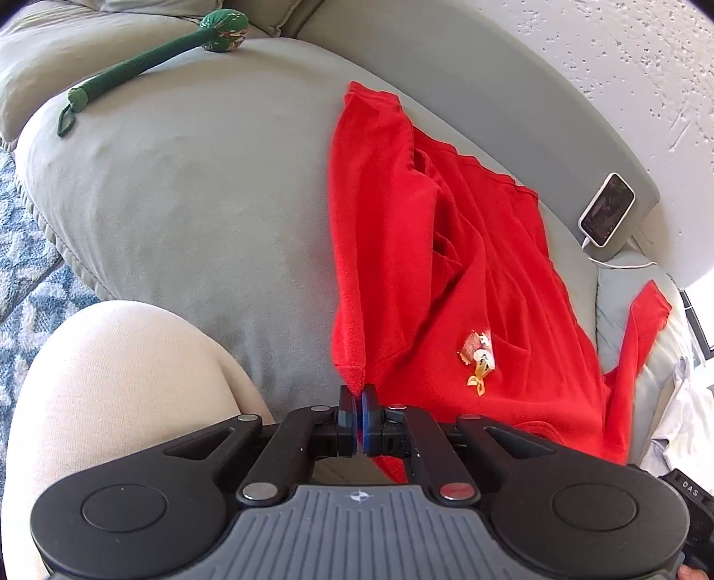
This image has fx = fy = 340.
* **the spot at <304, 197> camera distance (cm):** 26.6
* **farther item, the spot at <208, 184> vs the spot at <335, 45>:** spot at <335, 45>
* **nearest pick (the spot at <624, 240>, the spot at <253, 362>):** spot at <253, 362>
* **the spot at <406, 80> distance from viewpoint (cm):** 59.8
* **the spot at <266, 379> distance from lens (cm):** 20.2
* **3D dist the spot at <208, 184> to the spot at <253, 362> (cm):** 13.3
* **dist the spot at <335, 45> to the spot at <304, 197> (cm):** 57.8
